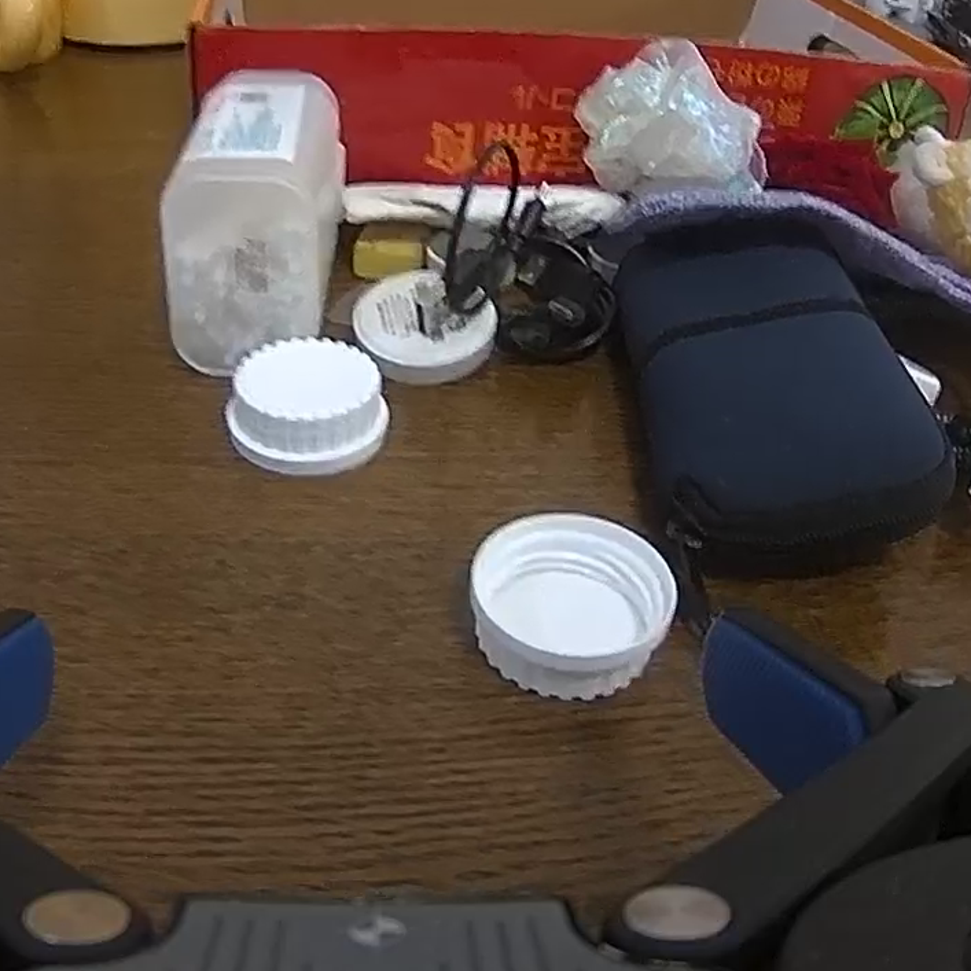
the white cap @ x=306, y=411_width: 4.0 centimeters.
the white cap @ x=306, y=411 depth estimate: 24.9 centimeters.
